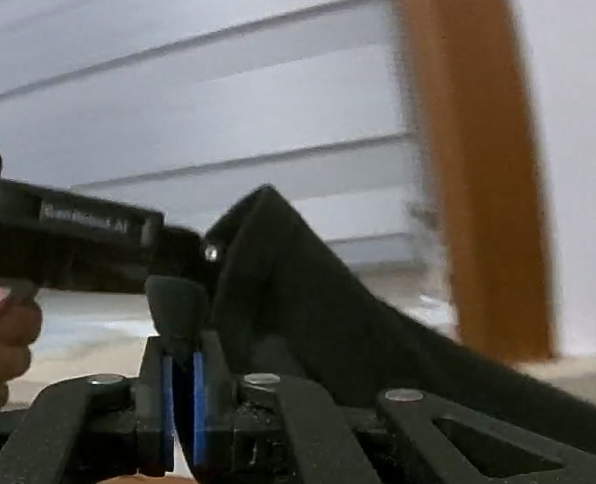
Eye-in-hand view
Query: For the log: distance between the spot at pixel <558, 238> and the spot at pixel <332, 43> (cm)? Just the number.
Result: 22.4
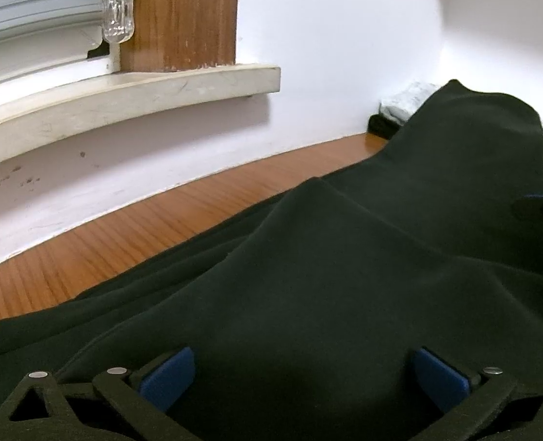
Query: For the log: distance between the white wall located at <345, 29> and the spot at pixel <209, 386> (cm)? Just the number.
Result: 49.2
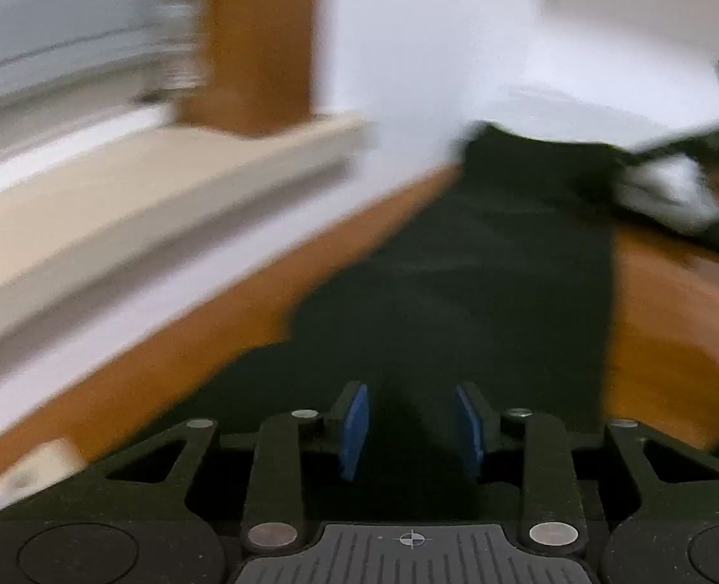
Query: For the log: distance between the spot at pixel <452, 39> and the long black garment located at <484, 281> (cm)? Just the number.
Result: 33.0
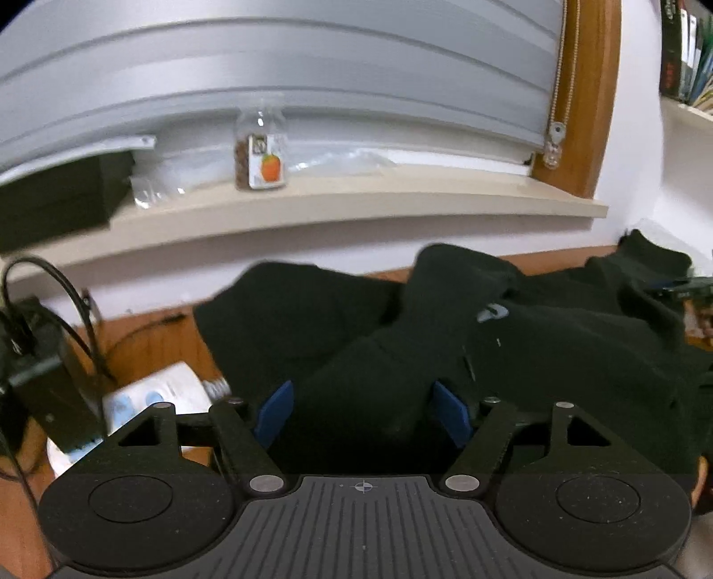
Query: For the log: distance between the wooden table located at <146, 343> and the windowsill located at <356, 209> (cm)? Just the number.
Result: 22.9
